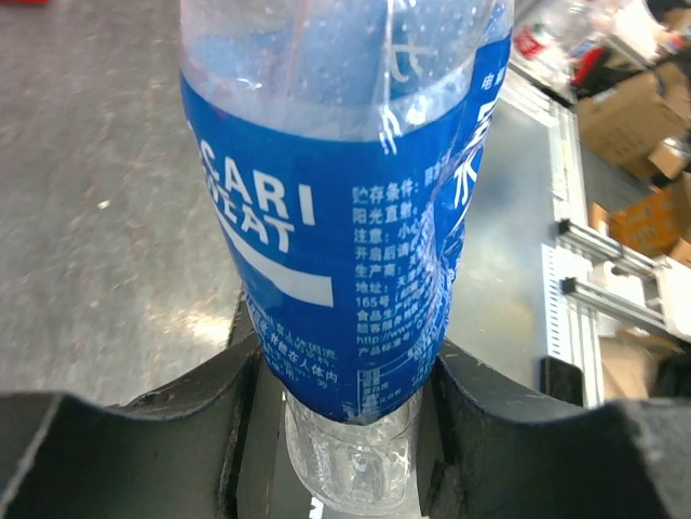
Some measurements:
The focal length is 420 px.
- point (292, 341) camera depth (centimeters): 8.0
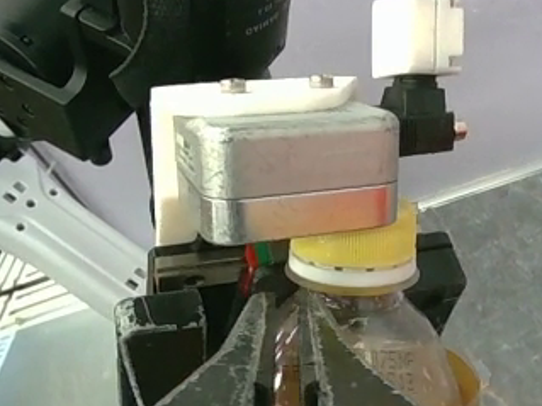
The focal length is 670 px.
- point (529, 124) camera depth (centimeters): 71.1
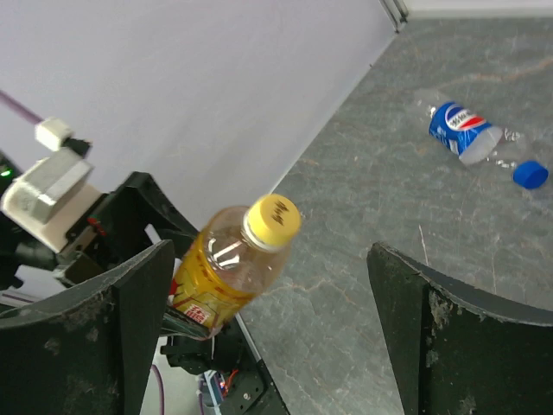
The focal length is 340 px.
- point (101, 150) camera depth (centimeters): 65.5
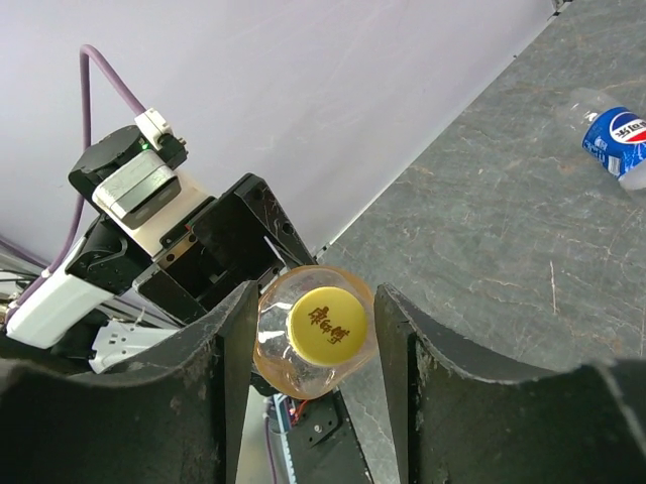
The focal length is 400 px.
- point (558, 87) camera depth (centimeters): 58.7
